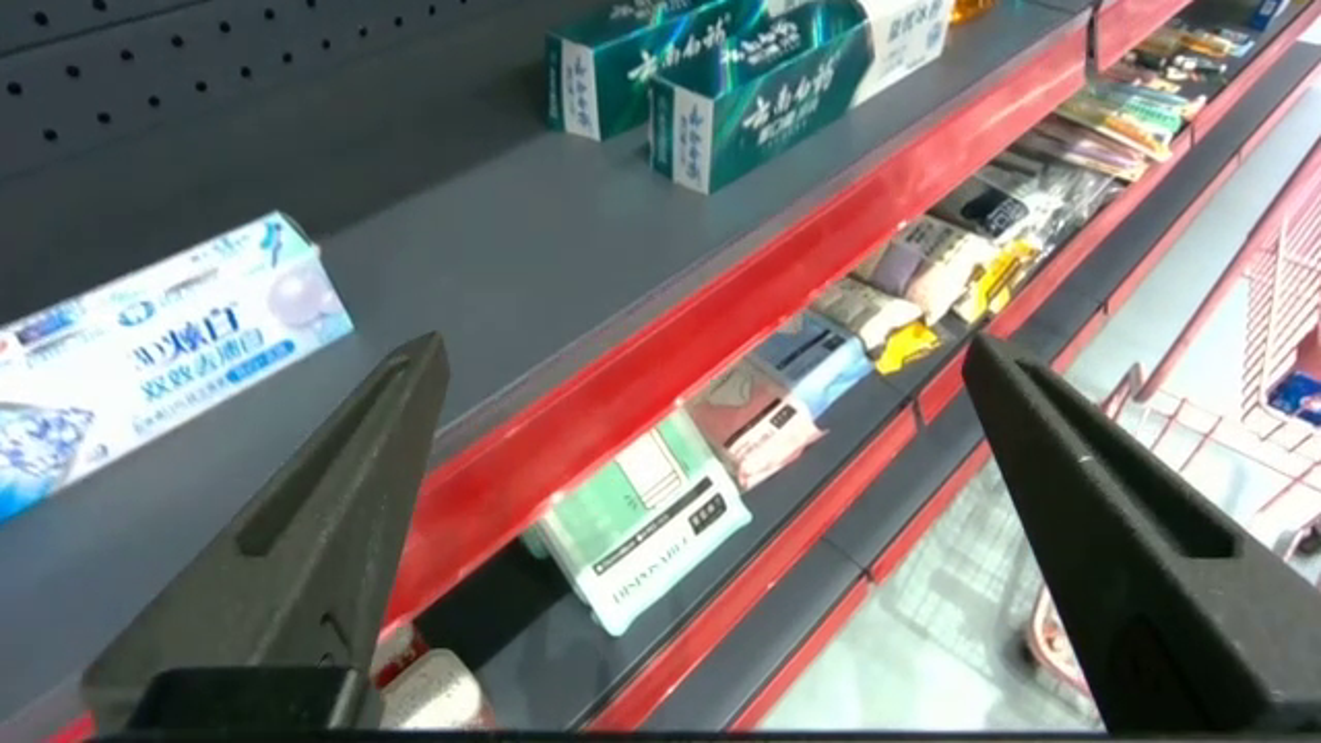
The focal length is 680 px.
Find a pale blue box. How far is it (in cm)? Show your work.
Location: (166, 353)
Edge pixels: (105, 286), (181, 423)
Size in the image = √((181 - 105)² + (423 - 286)²) = 157 px
Physical size ≈ 5.2 cm
Distance from the camera = focal length · physical size / size in the image = 680 · 5.2 / 157 = 22.5 cm
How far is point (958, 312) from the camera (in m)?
0.854
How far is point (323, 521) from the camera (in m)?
0.086
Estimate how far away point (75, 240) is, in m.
0.333
